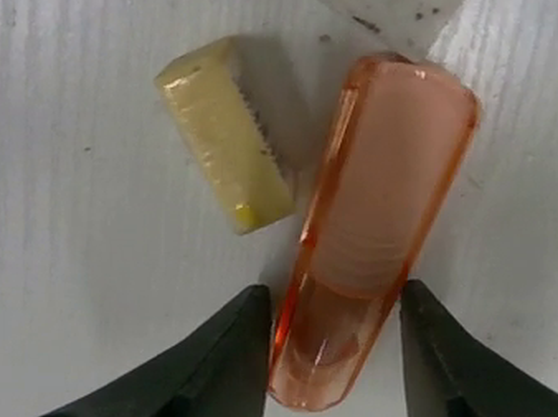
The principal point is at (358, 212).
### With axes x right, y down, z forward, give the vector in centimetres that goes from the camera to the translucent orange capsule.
(0.9, -1.7, 12.5)

